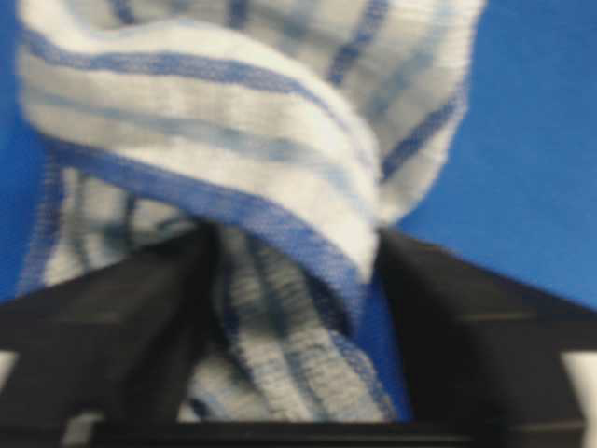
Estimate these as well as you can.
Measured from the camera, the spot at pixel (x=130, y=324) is 9.8 centimeters away.
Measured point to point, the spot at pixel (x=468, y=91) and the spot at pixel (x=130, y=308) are 11.6 centimeters apart.
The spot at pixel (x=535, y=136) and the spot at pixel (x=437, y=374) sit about 8.5 centimeters from each other.
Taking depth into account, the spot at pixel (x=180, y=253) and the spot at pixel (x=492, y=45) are 10.7 centimeters apart.
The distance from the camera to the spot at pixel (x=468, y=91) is 16.8 centimeters.
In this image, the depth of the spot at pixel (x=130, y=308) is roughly 10.0 centimeters.
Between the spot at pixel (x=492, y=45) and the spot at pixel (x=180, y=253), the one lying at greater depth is the spot at pixel (x=492, y=45).
